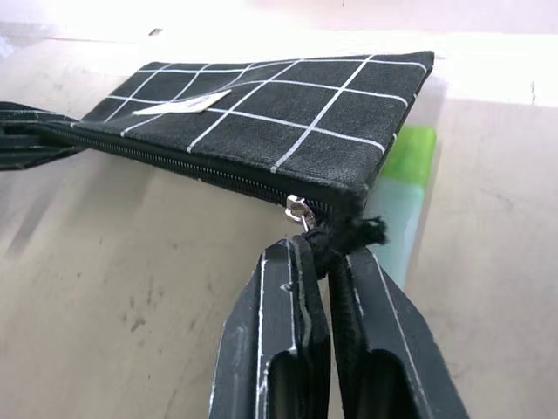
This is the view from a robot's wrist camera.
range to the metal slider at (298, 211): 4.1 inches
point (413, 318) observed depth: 2.5 inches
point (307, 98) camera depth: 5.6 inches
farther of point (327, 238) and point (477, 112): Point (477, 112)
